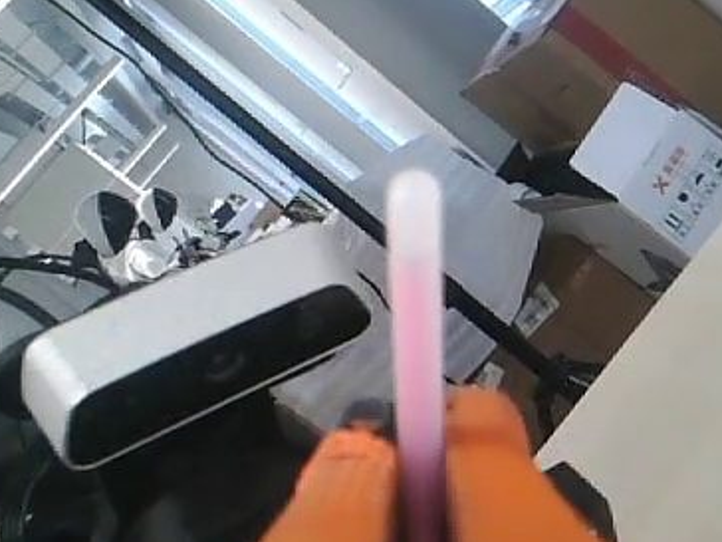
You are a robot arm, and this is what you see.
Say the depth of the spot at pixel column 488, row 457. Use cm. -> Roughly 10.0 cm.
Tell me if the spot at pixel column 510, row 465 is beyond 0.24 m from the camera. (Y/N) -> N.
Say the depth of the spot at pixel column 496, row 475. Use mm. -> Roughly 96 mm.
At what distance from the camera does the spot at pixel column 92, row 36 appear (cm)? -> Roughly 463.8 cm.
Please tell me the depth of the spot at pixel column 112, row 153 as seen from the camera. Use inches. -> Roughly 183.3 in.
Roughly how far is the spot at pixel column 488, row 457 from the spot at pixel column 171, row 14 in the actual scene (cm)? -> Roughly 471.2 cm.
